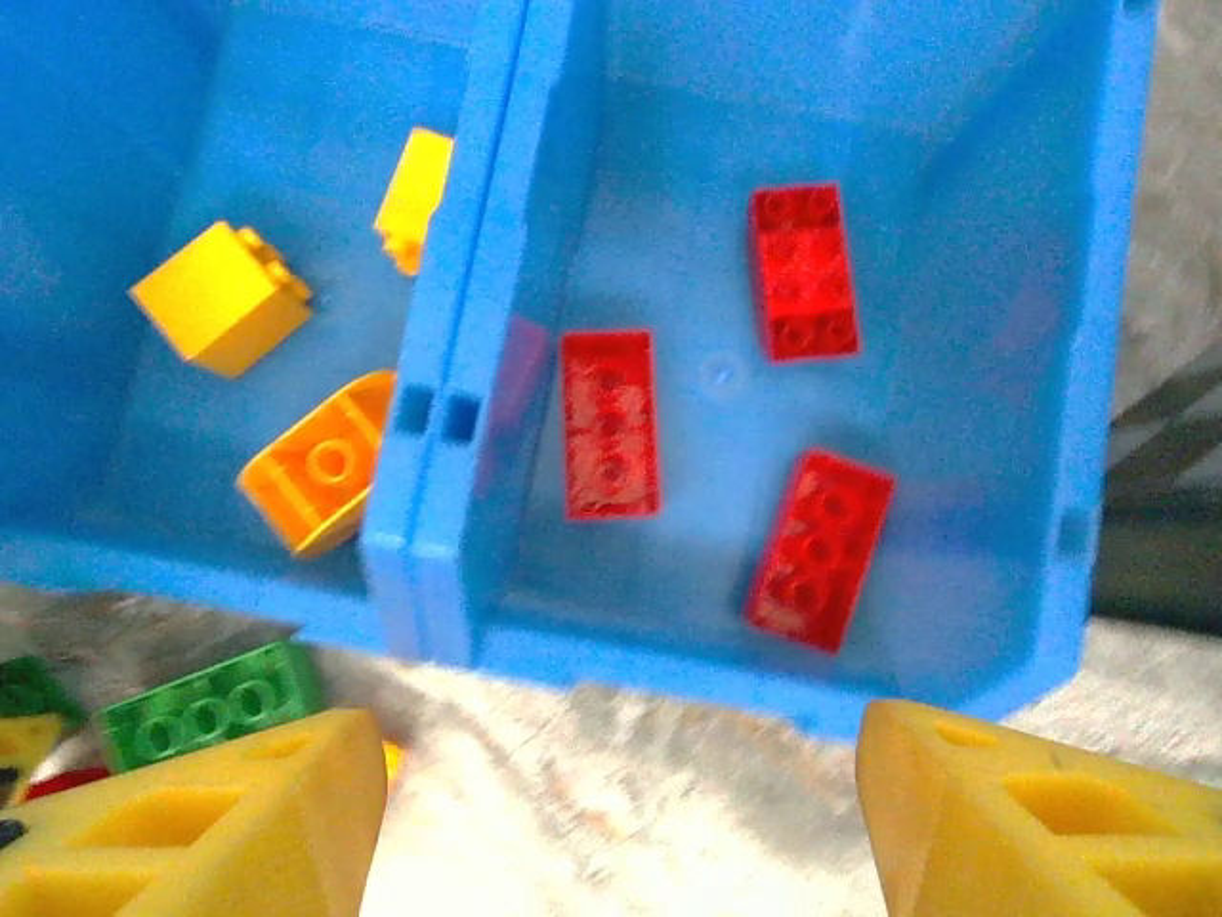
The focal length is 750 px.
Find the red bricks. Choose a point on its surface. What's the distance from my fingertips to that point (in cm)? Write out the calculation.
Where the fingertips would meet: at (621, 741), depth ≈ 9.3 cm
Red bricks: at (802, 268), depth ≈ 26.5 cm
Ahead = object depth - fingertip depth = 26.5 - 9.3 = 17.2 cm
Right of the fingertips ≈ 6.6 cm
Down from the fingertips ≈ -10.3 cm
Straight-line distance = sqrt(ahead^2 + right^2 + down^2) = sqrt(17.2^2 + 6.6^2 + (-10.3)^2) = 21.1 cm
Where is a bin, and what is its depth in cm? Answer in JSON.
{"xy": [443, 411], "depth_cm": 16.8}
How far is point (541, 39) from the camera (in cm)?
17.7
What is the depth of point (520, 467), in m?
0.24
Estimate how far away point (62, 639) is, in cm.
26.9
